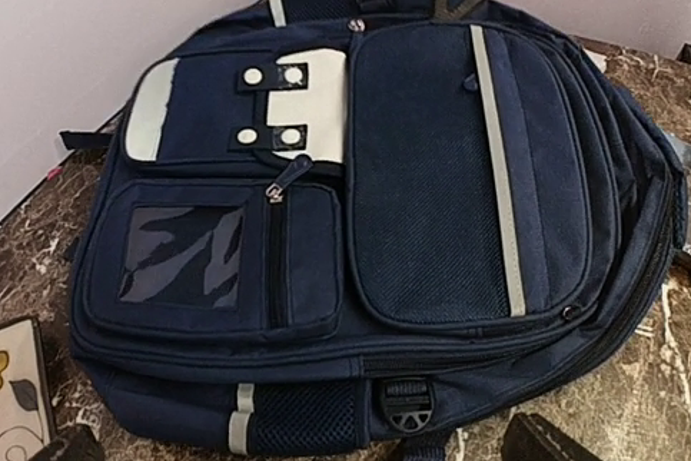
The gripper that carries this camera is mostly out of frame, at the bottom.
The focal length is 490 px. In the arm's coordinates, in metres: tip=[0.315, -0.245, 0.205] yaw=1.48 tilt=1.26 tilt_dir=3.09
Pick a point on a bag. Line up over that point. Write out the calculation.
Bag: at (395, 178)
Spot straight below the gripper: below the image
Error right in the image ≈ 0.046 m
Error up in the image ≈ 0.191 m
Image right, in the arm's axes = (cos(yaw), sin(yaw)) = (cos(1.48), sin(1.48)) = (0.091, 0.996)
Image up, in the arm's axes = (-sin(yaw), cos(yaw)) = (-0.996, 0.091)
Move = error right * image right + error up * image up = 0.046 * (0.091, 0.996) + 0.191 * (-0.996, 0.091) = (-0.186, 0.063) m
Target = tip + move = (0.315, -0.245) + (-0.186, 0.063) = (0.129, -0.182) m
Distance to move = sqrt((-0.186)^2 + 0.063^2) = 0.196 m
Lined up before the move (within 0.02 m)? 0.196 >= 0.02, so no
